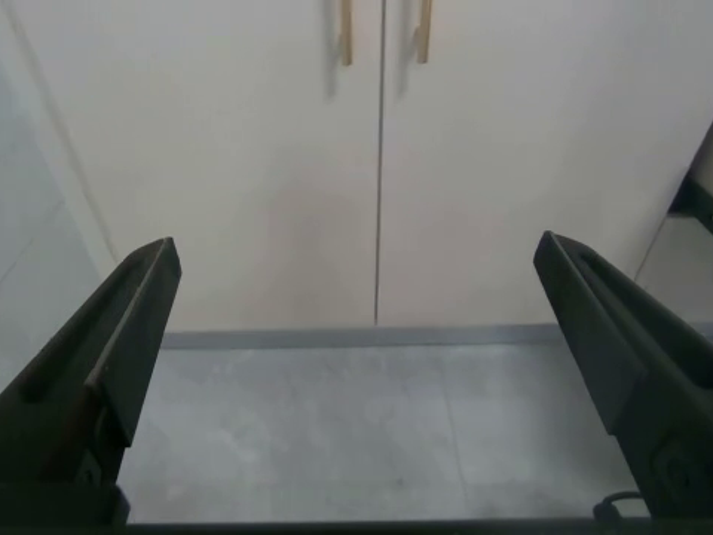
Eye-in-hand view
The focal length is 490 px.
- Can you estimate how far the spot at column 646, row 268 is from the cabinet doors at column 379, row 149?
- about 0.476 m
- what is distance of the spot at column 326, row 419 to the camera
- about 0.864 m
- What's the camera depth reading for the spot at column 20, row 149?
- about 0.566 m
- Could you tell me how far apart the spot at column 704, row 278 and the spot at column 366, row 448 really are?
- about 0.612 m
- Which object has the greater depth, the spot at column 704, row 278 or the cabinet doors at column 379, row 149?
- the spot at column 704, row 278
